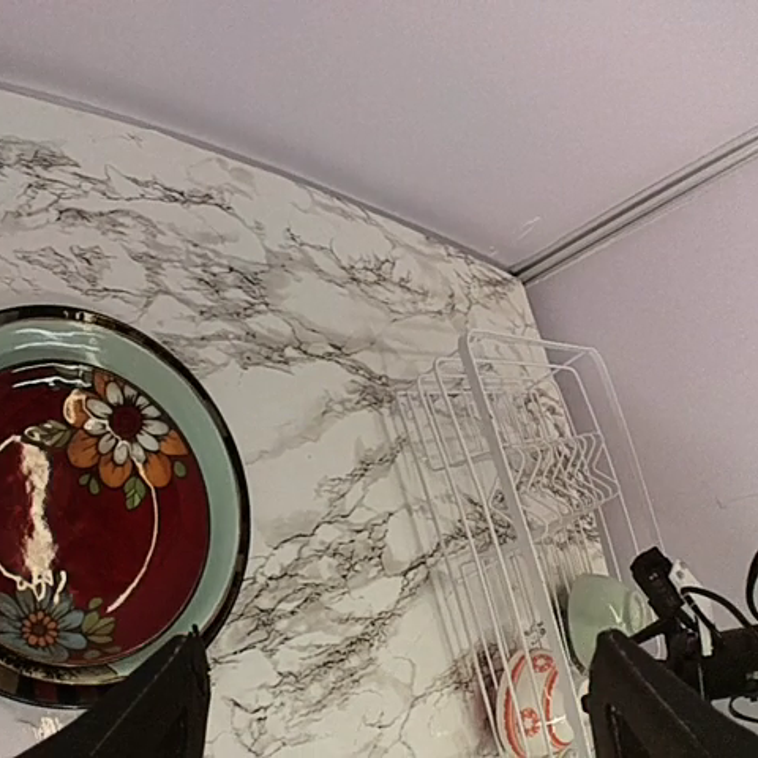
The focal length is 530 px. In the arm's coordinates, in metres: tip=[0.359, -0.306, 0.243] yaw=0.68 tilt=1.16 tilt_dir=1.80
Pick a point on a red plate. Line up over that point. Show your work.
Red plate: pixel (63, 512)
Where the gripper would land: (112, 651)
Offset right in the image ≈ -0.035 m
Offset up in the image ≈ 0.065 m
Image right, in the arm's axes = (cos(yaw), sin(yaw)) = (cos(0.68), sin(0.68)) = (0.778, 0.629)
Image up, in the arm's axes = (-sin(yaw), cos(yaw)) = (-0.629, 0.778)
Move = offset right × image right + offset up × image up = -0.035 × (0.778, 0.629) + 0.065 × (-0.629, 0.778) = (-0.068, 0.029) m
Target = tip + move = (0.359, -0.306) + (-0.068, 0.029) = (0.291, -0.277) m
Distance to move = √((-0.068)² + 0.029²) = 0.074 m
Lined up before moving (within 0.02 m)? 0.074 ≥ 0.02, so no
